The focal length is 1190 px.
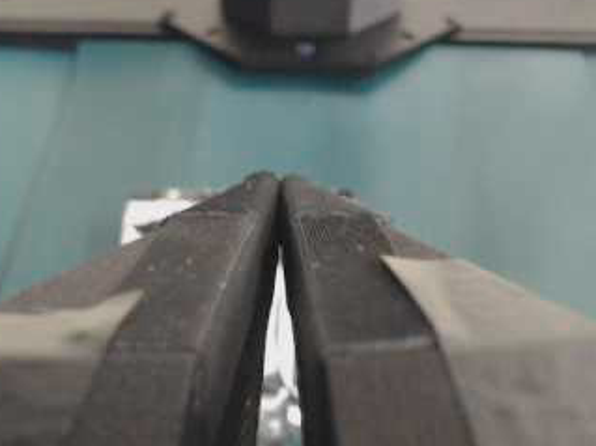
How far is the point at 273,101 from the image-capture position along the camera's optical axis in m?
0.73

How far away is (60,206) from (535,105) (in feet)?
0.97

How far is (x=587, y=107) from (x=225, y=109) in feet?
0.73

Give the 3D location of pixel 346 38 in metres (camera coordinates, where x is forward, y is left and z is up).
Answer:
(0.771, -0.032, 0.121)

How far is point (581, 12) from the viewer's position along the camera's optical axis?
0.84 m

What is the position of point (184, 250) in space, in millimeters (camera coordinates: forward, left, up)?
(105, 10, -2)

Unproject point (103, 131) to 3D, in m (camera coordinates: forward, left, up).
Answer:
(0.695, 0.114, 0.054)

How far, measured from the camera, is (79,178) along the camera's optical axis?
65.4cm

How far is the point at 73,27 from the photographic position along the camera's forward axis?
2.618 feet

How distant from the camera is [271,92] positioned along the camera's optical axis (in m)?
0.74

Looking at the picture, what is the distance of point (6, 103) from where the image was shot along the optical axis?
726 millimetres

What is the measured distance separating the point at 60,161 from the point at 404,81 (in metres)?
0.22

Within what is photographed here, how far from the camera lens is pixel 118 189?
0.65 m

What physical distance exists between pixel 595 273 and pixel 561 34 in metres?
0.26

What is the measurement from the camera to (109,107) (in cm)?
71.9

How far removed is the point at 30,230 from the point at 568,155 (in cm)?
30.3

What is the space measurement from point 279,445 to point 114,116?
0.30 metres

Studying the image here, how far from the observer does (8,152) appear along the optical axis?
2.227 feet
